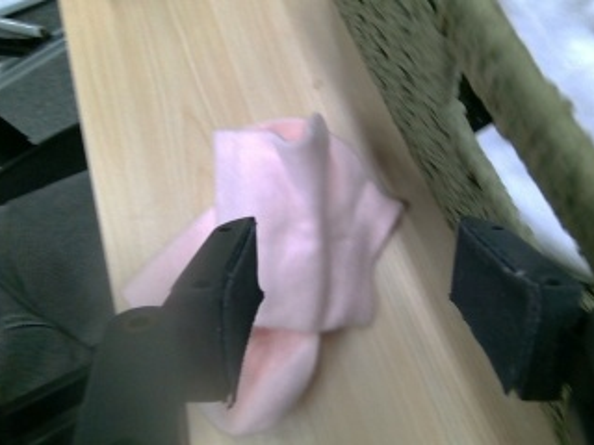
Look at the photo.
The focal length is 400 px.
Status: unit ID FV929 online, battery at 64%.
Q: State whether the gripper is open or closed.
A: Open
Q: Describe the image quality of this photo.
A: Blurry and low resolution
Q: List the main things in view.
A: Pink cloth, wooden surface, woven basket, dark gripper fingers
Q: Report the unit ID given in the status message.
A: FV929
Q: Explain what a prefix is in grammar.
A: A prefix is a group of letters added to the start of a word to change its meaning.
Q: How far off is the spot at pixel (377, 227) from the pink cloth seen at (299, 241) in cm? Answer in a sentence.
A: The Euclidean distance from the pink cloth seen at (299, 241) to the spot at pixel (377, 227) measures 3.9 cm.
